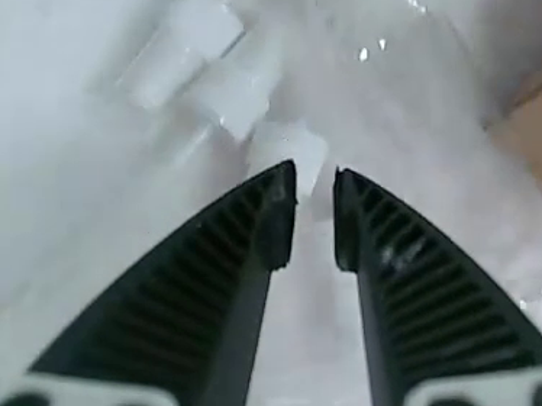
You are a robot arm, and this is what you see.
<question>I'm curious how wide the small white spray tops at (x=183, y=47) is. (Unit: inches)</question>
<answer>0.9 in</answer>
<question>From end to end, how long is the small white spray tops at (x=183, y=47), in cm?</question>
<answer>4.7 cm</answer>
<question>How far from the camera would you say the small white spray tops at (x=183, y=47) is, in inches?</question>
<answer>9.2 in</answer>
